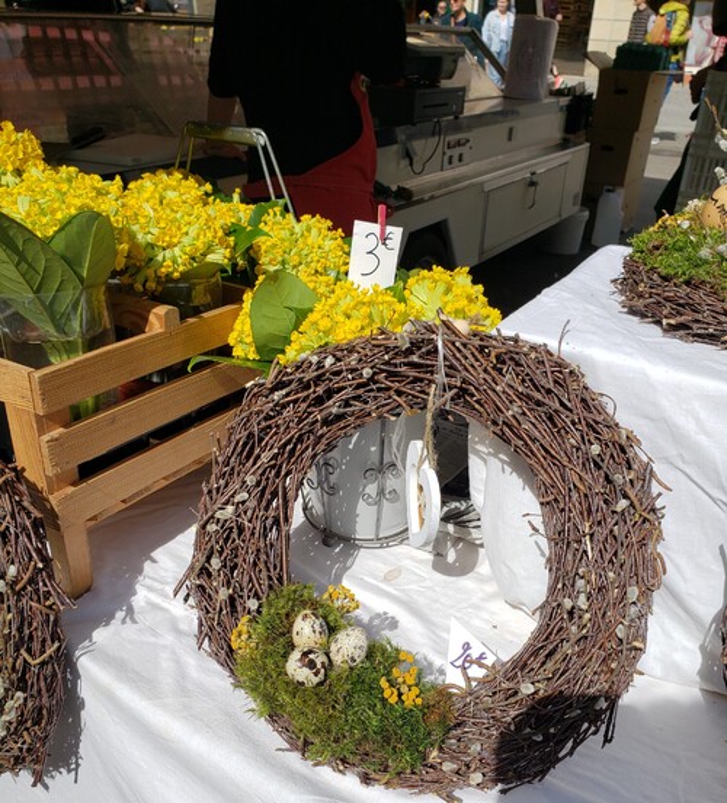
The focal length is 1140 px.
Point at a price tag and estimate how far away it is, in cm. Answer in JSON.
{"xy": [374, 253], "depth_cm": 102.3}
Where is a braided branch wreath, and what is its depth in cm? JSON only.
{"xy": [569, 501], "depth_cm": 83.7}
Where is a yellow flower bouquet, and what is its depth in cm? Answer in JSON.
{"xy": [332, 300], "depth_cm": 95.1}
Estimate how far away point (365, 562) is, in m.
1.04
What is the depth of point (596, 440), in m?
0.84
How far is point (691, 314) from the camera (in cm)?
94.4
